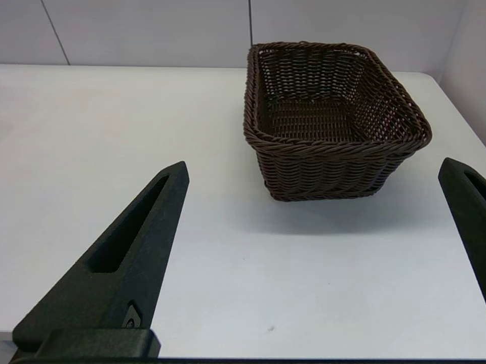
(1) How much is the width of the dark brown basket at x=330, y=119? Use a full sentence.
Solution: The width across the dark brown basket at x=330, y=119 works out to 19.7 centimetres.
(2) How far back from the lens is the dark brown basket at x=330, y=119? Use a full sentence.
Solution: The dark brown basket at x=330, y=119 lies at roughly 53.5 centimetres from the camera.
